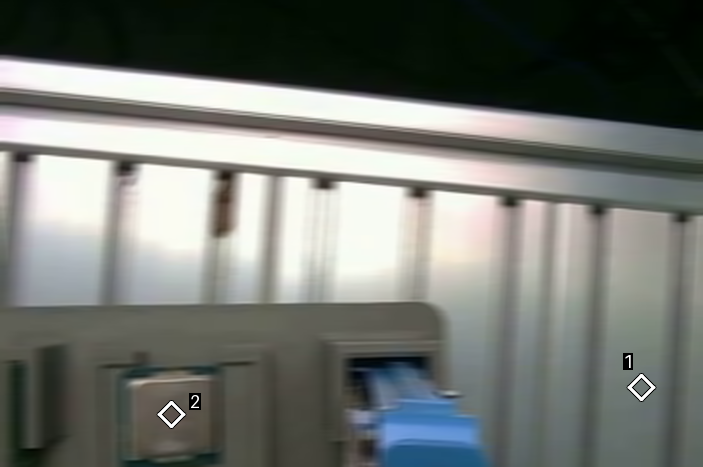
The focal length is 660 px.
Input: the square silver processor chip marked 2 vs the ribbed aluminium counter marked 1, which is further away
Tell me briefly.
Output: Farther: the ribbed aluminium counter
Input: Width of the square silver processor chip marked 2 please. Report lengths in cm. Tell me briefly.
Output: roughly 3.2cm
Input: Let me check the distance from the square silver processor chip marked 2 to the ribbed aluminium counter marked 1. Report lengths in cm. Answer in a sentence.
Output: It comes to 19.9cm.
